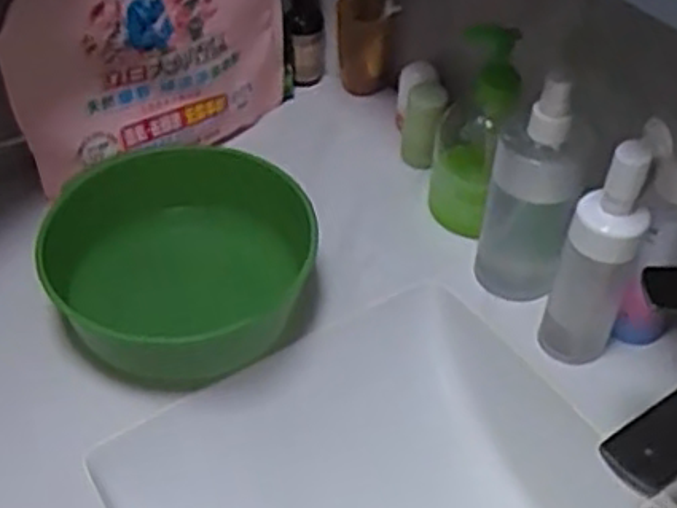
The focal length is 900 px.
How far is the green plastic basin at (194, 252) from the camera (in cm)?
68.5
